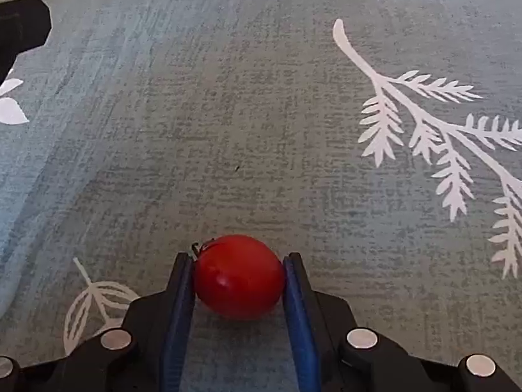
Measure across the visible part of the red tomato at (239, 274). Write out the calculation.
True size ≈ 2.5 cm
Edge pixels: (231, 317), (247, 236)
Apparent size = √((247 − 231)² + (317 − 236)²) = 83 px
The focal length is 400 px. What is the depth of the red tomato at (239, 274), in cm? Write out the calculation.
Depth = focal length × true size ÷ apparent size = 400 × 2.5 ÷ 83 = 12.0 cm
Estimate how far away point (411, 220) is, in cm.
14.4
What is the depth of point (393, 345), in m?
0.07
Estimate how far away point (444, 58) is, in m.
0.20
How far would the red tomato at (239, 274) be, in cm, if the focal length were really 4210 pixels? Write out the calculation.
Depth = focal length × true size ÷ apparent size = 4210 × 2.5 ÷ 83 = 126.8 cm
